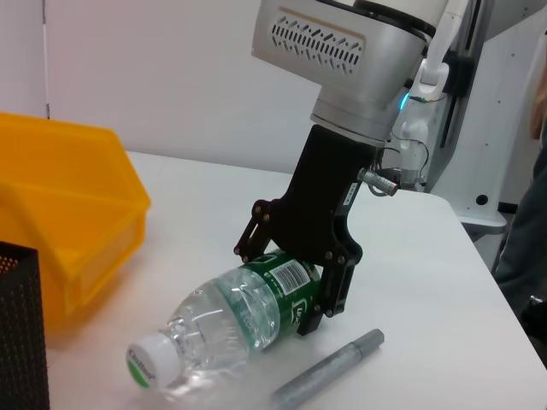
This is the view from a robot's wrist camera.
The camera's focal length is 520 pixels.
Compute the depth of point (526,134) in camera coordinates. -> 262.2 cm
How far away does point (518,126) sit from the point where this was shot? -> 194.9 cm
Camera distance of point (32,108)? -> 74.1 cm
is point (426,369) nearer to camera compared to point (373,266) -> yes
